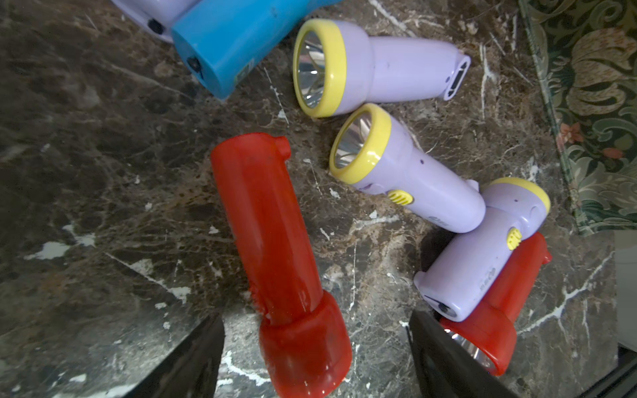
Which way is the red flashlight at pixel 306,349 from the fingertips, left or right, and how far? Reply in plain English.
0.4 cm to the left, approximately.

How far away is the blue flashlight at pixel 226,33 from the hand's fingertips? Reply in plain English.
About 12.5 cm from the blue flashlight at pixel 226,33.

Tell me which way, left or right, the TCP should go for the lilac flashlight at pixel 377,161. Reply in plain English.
That's right.

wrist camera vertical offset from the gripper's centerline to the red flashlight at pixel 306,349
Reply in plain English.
A correction of 1.6 cm down.

